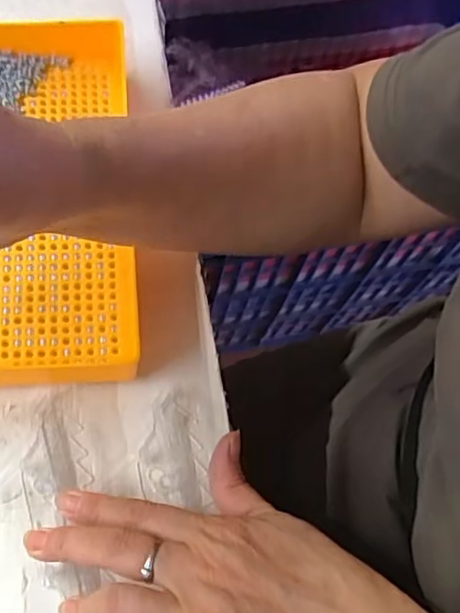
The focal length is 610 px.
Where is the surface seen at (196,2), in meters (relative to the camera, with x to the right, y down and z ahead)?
(-0.068, -0.528, 1.147)

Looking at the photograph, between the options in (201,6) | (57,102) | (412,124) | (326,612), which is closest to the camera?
(326,612)

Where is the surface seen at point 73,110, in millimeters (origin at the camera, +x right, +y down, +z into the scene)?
(-110, -133, 429)

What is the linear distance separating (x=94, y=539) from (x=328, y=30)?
1241mm

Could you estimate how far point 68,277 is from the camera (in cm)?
36.5

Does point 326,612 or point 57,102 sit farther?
point 57,102

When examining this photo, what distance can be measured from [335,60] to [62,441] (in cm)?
127.4

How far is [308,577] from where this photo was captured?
261 millimetres

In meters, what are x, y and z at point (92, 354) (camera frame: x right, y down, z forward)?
(-0.081, 0.029, 0.349)

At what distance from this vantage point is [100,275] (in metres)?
0.369

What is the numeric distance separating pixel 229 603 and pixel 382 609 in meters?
0.063

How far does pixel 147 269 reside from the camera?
376 millimetres

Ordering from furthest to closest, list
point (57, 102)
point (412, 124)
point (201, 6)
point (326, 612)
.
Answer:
1. point (201, 6)
2. point (57, 102)
3. point (412, 124)
4. point (326, 612)

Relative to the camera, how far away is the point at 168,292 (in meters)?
0.378

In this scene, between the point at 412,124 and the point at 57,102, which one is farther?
the point at 57,102

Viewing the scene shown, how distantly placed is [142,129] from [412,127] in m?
0.128

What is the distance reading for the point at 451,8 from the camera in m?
1.319

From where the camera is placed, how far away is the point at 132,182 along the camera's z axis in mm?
272

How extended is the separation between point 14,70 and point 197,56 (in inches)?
28.94

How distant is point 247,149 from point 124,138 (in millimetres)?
67

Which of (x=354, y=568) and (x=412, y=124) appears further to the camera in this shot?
(x=412, y=124)

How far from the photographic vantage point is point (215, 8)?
45.99 inches

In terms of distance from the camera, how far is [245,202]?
1.037ft
